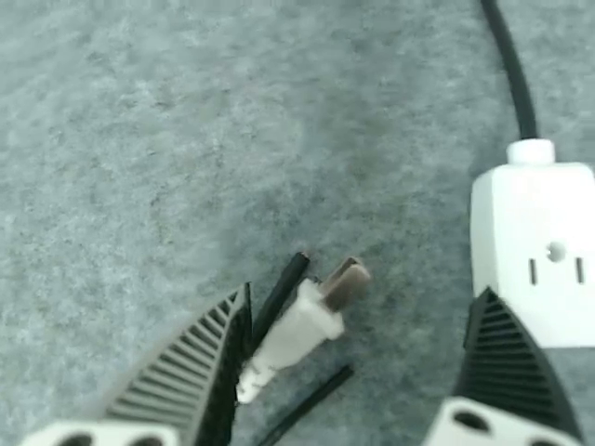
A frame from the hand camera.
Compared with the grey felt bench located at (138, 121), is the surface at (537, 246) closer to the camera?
yes

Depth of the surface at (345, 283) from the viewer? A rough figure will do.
about 12 centimeters

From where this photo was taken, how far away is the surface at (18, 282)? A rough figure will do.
about 14 centimeters

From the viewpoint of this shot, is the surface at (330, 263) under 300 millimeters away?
yes

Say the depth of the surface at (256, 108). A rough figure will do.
about 14 centimeters

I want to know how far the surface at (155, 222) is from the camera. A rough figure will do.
about 14 centimeters

